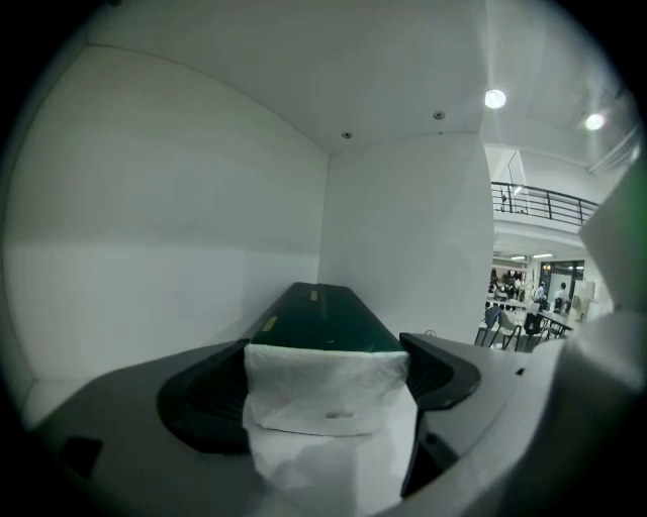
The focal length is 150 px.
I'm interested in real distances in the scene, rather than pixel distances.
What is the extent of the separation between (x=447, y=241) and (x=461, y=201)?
5.0cm

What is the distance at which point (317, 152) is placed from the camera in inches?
8.55

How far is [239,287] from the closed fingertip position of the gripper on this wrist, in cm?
10.9

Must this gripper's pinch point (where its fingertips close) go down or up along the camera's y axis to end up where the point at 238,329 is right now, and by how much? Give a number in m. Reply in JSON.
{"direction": "down", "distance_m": 0.025}

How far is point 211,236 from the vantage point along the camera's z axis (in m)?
0.12

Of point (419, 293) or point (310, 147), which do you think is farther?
point (310, 147)

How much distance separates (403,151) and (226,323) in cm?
30.2

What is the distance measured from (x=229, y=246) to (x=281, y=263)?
69mm

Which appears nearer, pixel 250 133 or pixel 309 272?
pixel 250 133

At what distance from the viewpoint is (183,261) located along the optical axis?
0.10m

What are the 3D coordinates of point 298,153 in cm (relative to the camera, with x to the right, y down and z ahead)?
(-3.7, -15.0, 18.7)

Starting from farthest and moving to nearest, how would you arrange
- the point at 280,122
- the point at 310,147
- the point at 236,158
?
the point at 310,147 > the point at 280,122 > the point at 236,158

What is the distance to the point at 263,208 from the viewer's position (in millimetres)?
160

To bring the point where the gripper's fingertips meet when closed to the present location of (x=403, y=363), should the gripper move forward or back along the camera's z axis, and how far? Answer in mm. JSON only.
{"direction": "back", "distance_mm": 32}

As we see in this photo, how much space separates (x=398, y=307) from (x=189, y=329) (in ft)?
0.76

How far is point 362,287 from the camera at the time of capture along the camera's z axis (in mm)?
209

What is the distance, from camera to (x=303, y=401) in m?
0.08

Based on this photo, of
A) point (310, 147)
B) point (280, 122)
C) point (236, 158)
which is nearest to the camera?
point (236, 158)

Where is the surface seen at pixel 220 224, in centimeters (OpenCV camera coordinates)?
(-9.8, -3.4, 12.6)

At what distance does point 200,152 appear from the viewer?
0.316 ft

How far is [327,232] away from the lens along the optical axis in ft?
0.80

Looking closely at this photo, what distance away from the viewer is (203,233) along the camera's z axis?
0.375ft

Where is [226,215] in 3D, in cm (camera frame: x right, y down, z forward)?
(-9.5, -4.3, 12.9)

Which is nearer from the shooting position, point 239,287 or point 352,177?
point 239,287

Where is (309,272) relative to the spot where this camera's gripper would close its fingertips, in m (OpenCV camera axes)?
(-0.032, -0.035, 0.129)

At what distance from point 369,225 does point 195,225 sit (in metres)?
0.20

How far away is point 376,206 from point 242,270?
18.4 centimetres
